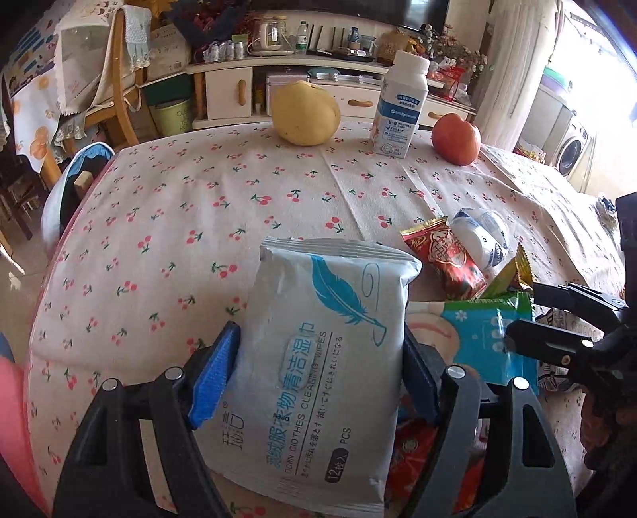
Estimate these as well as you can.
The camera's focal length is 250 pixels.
**Which one's further back, the yellow pear at column 305, row 113 or the white wipes pack at column 331, row 358?**
the yellow pear

**The red apple at column 456, row 137 to the white wipes pack at column 331, row 358, how far? Round it. Spell it out.**
thirty-three centimetres

**Tell me how far into the scene the upright white bottle at column 400, row 107 sits, measured from the camera. Round it. Spell it out.**
twenty-two centimetres

**Is it the red apple at column 456, row 137 or the cherry-print tablecloth at column 199, row 207 that's closer to the camera?**
the cherry-print tablecloth

**what is distance of pixel column 291, row 272 to the camera
Round it. Spell it out.**
eleven centimetres

**Which of these is closer to the viewer: pixel column 339, row 319 or pixel column 453, row 266?**
pixel column 339, row 319

**What is the distance between the camera and pixel column 360, row 181? Round it. Spell it out.**
twenty-three centimetres

